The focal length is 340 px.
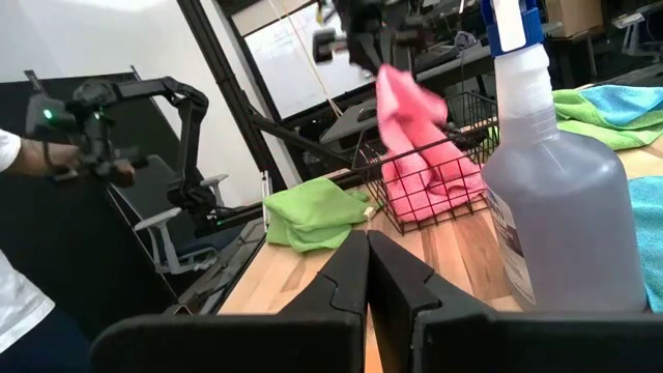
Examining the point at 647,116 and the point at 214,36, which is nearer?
the point at 647,116

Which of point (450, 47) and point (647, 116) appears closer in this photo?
point (647, 116)

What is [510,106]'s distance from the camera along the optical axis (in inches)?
10.06

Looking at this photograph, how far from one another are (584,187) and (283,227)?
490mm

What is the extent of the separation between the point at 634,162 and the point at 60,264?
1.934 meters

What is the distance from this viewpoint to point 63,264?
148.0 cm

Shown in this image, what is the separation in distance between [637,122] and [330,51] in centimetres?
47.0

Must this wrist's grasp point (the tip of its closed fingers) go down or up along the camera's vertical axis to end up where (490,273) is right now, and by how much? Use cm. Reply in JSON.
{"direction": "down", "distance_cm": 7.2}

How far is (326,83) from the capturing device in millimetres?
3385

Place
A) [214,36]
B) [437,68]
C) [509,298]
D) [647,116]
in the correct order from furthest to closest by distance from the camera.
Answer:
[437,68], [214,36], [647,116], [509,298]

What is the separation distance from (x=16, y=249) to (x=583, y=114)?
187.0 cm

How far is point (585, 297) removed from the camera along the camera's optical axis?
250 mm

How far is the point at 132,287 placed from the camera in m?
1.771

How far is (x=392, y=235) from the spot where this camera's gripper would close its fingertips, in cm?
41.4

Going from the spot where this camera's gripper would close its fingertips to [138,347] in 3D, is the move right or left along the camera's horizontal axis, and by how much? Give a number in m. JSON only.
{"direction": "left", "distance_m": 0.032}

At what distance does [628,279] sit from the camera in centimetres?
24.6

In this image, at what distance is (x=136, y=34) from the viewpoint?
2324mm

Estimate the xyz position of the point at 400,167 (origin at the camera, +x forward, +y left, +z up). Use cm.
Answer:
(51.3, -9.8, 3.2)

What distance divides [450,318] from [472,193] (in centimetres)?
48.6

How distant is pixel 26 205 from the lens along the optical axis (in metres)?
1.398

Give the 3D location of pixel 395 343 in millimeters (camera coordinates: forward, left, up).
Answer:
(74, -13, -34)

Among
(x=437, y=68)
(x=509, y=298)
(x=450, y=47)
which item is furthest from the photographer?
(x=450, y=47)

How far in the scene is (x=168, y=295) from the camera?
1.984m

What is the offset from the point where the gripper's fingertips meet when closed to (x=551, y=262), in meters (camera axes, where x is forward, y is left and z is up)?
(0.139, -0.149, -0.036)

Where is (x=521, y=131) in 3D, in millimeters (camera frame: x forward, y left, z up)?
(257, -142, 44)

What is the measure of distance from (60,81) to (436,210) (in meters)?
1.962

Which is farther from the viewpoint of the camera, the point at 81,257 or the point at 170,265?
the point at 170,265
